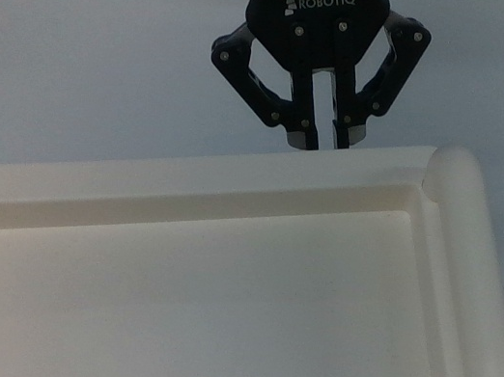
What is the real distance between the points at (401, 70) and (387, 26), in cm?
2.7
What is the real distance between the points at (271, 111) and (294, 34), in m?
0.050
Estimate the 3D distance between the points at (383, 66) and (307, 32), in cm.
5.9
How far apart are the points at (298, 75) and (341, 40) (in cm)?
3.2
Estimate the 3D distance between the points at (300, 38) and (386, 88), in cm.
6.2
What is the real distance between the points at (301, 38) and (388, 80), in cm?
6.0
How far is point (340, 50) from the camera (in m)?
0.499
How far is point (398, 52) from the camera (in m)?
0.508
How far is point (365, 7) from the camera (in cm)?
49.5
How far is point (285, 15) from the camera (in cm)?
49.3
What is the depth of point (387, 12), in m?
0.499
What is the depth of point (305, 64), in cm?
50.0
